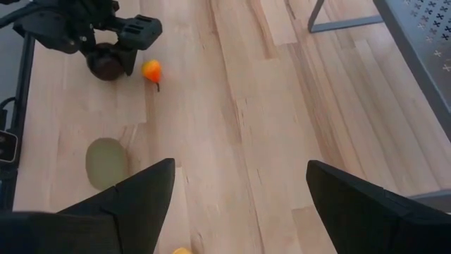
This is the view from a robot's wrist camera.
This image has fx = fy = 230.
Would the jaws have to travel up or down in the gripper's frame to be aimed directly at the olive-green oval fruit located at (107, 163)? Down
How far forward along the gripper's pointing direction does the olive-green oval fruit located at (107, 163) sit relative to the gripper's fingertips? 16.3 cm
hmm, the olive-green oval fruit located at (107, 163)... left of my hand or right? Left
